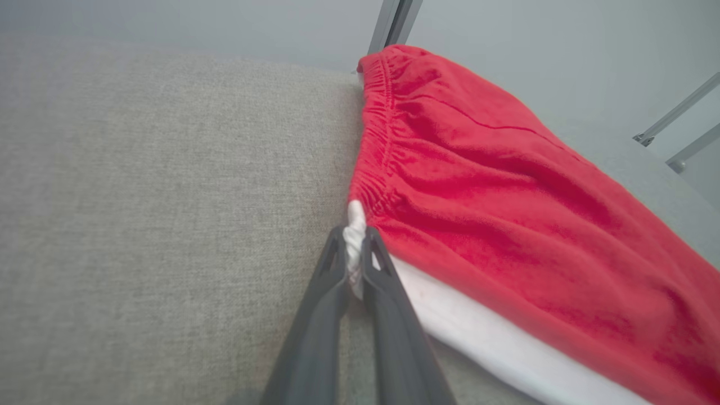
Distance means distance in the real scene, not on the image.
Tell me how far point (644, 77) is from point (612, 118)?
13.2cm

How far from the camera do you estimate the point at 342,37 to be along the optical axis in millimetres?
473

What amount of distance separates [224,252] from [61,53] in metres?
0.184

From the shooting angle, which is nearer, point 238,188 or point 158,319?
point 158,319

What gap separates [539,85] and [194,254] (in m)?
0.805

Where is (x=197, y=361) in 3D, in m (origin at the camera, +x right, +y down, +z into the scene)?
(-0.050, 0.045, 0.083)

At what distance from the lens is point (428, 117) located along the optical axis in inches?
6.03

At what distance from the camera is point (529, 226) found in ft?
0.434

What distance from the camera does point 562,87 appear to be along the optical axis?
66.2 cm

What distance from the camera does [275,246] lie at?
0.114m

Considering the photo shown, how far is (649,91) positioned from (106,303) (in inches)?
45.02

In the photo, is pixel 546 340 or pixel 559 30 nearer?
pixel 546 340

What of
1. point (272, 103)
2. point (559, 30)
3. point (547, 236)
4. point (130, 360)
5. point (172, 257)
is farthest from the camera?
point (559, 30)

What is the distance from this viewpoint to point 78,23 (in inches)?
14.14

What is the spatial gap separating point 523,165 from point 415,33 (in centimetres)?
47.4

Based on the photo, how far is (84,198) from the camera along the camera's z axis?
0.103 m

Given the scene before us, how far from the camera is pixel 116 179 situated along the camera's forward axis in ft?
0.368

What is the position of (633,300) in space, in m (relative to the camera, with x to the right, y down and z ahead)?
(0.127, 0.040, 0.123)

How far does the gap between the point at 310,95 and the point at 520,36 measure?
22.27 inches

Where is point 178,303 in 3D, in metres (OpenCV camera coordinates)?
(-0.061, 0.030, 0.091)

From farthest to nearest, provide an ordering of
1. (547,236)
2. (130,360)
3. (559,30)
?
(559,30)
(547,236)
(130,360)

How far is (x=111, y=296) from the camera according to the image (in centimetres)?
8.7

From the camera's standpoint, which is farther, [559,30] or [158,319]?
[559,30]
